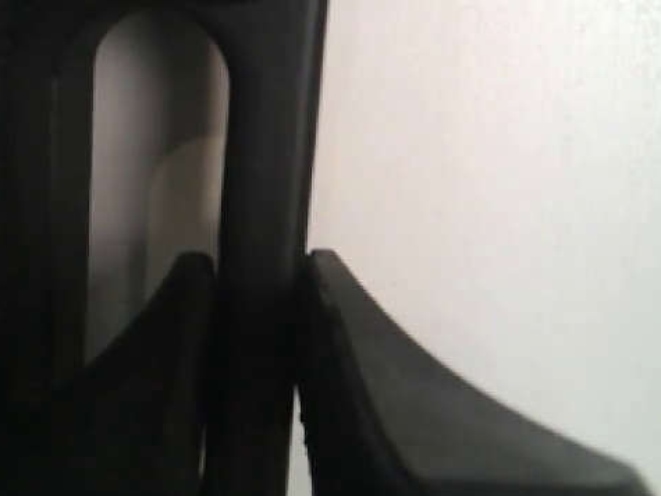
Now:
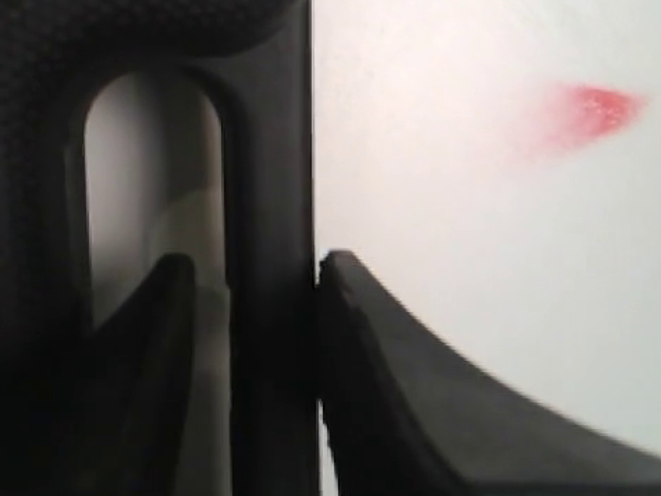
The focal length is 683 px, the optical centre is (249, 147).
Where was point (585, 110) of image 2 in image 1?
out of view
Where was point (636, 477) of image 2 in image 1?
on the gripper
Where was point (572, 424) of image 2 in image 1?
on the gripper
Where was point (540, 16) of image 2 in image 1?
out of view
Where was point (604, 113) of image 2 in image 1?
out of view
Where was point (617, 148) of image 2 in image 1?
out of view
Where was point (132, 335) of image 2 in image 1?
on the gripper
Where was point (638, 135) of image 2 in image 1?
out of view
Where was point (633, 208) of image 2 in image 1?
out of view
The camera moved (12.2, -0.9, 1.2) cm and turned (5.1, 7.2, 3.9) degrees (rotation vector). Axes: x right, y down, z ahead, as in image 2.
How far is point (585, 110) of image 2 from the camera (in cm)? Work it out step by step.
Match in image 1: out of view, so can't triangulate
Estimated depth: about 15.1 cm
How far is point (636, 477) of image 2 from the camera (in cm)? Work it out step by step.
Match in image 1: it moves with the camera, so can't triangulate
Estimated depth: about 5.4 cm
